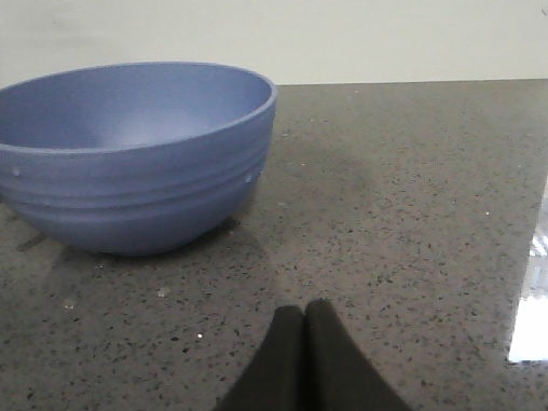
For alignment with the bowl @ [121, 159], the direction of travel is left.
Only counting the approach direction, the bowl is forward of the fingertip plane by 3.9 in.
